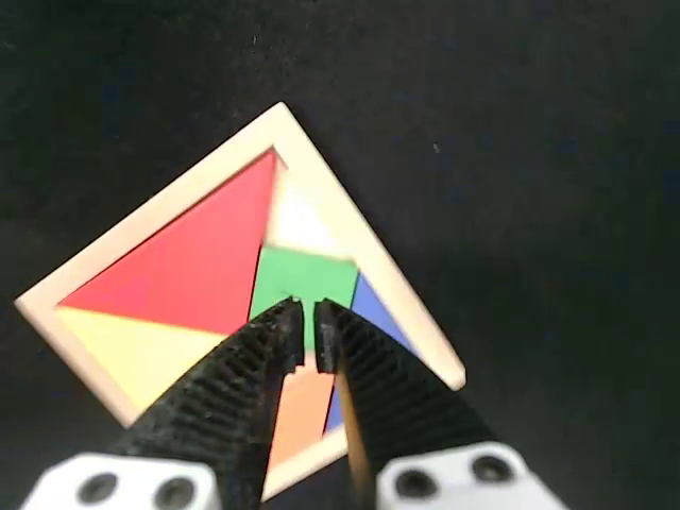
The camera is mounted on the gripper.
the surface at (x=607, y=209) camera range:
0.179 meters.
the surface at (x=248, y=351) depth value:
0.107 meters.
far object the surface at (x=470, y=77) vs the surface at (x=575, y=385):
The surface at (x=575, y=385).
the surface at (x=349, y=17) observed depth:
0.156 meters.
